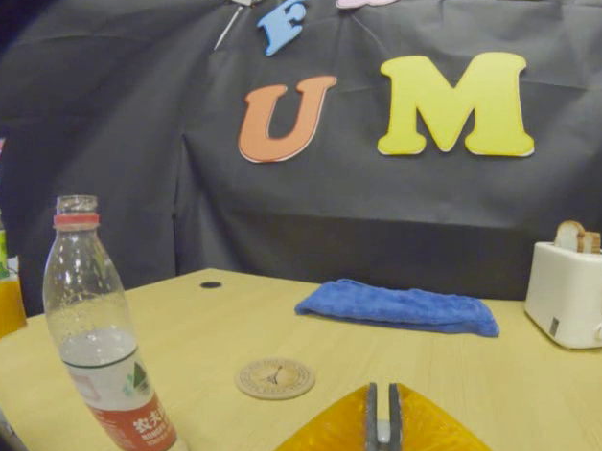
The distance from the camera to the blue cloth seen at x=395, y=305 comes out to 518 millimetres.
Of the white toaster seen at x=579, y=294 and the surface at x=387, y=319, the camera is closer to the white toaster seen at x=579, y=294.
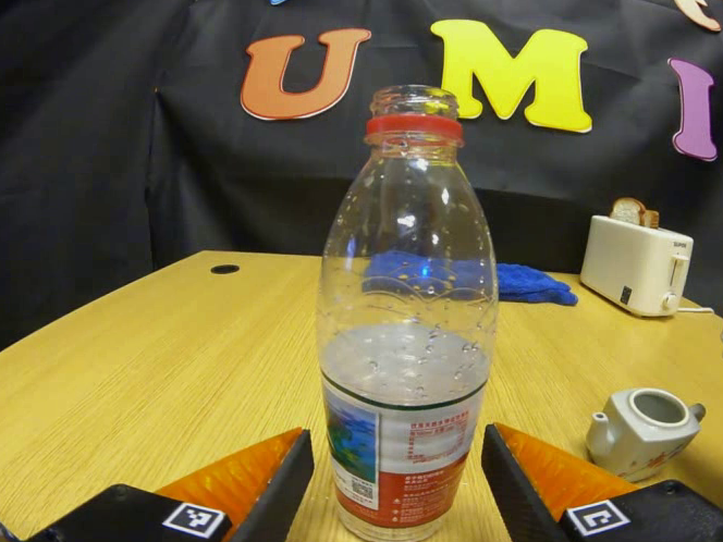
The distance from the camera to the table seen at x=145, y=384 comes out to 237 millimetres.
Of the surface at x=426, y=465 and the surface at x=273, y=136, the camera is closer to the surface at x=426, y=465.
